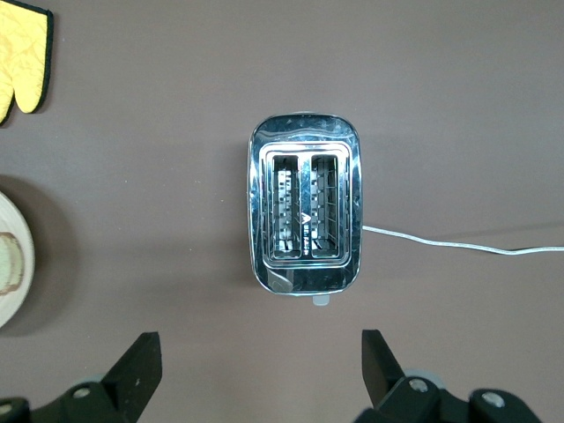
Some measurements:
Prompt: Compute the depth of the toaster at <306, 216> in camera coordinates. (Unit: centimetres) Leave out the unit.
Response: 46.5

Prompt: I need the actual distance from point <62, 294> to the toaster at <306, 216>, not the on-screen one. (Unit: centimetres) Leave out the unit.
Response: 50.8

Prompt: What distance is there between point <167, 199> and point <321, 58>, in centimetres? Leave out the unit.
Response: 38.4

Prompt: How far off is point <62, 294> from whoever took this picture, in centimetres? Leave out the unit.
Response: 64.2

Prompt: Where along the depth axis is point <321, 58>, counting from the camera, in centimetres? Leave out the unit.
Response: 62.2

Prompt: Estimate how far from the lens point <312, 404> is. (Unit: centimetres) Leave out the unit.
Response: 67.2

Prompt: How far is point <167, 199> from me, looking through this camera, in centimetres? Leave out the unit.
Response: 63.3

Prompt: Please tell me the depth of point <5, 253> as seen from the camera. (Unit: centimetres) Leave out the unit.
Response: 59.5

